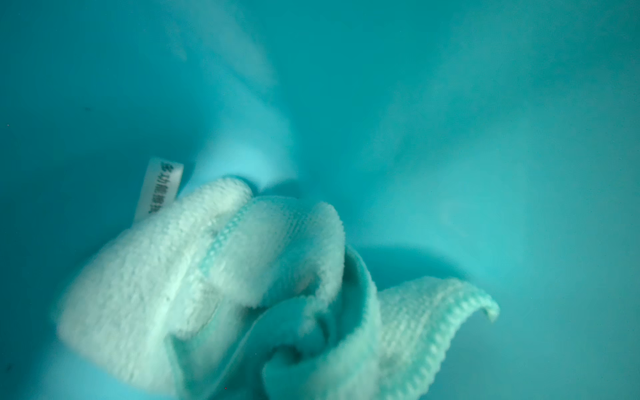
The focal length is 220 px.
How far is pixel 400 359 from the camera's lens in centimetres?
6.3

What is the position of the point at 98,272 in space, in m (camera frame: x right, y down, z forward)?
(-0.077, 0.025, 0.078)

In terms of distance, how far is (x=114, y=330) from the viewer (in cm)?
7.4

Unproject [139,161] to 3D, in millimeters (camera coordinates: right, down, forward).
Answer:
(-72, -12, 89)

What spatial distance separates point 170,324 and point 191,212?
0.121 feet

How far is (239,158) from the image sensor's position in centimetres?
10.4

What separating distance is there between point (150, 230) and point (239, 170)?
0.040m

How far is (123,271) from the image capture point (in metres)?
0.078

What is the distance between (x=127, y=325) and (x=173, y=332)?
0.57 inches

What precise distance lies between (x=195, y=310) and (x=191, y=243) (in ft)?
0.075

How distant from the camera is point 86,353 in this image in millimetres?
72

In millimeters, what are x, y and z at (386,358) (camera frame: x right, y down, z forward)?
(19, 43, 64)

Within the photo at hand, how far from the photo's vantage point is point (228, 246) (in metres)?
0.081

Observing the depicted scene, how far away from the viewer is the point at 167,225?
0.283 ft

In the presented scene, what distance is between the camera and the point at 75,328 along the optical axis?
2.82 inches

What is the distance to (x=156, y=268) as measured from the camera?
0.081 metres

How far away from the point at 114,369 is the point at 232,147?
0.273ft
